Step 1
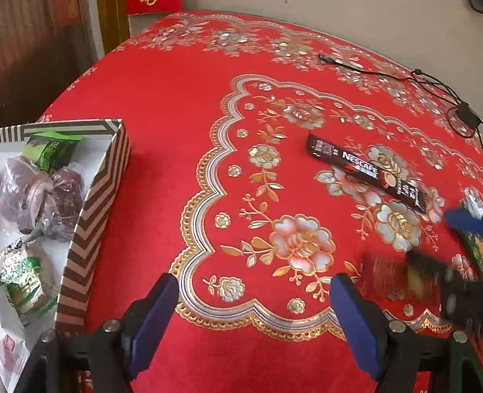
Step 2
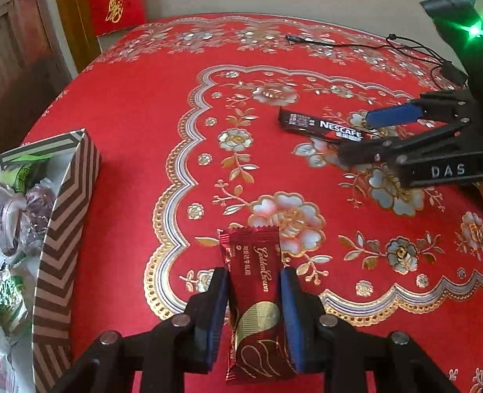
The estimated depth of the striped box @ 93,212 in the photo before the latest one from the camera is 5.1 in.
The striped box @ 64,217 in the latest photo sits 4.7 in from the camera.
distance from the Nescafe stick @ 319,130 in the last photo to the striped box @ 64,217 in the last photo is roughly 7.8 in
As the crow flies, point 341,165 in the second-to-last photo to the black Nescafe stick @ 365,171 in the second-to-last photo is 1.0 in.
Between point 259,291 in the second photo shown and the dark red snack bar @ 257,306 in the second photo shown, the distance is 0.3 in.
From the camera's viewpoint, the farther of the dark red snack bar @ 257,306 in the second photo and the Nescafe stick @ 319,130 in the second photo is the Nescafe stick.
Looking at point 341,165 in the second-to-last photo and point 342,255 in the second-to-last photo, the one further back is point 341,165 in the second-to-last photo.
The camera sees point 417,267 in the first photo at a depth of 5.8 in.
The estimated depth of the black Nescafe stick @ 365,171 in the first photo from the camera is 7.9 in.
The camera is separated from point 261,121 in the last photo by 8.1 in.
